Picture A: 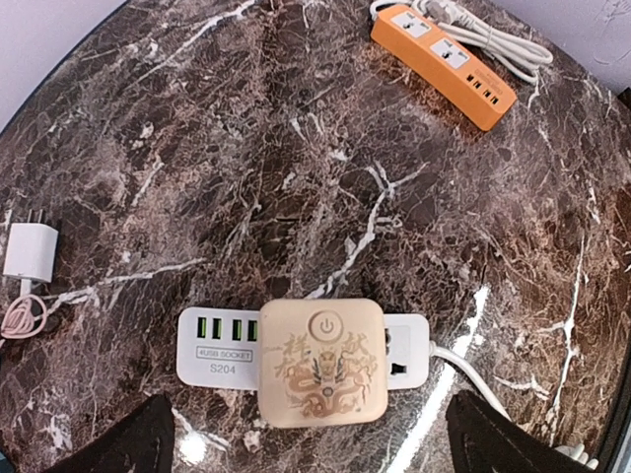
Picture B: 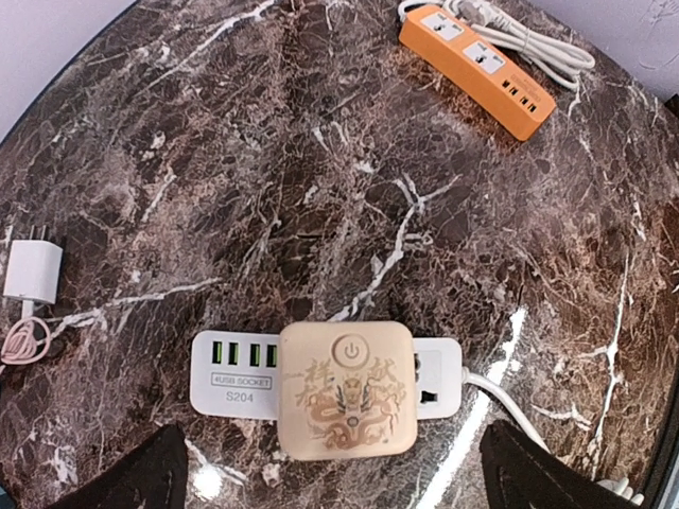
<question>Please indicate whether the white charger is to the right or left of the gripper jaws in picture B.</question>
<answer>Left</answer>
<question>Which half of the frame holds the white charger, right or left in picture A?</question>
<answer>Left</answer>
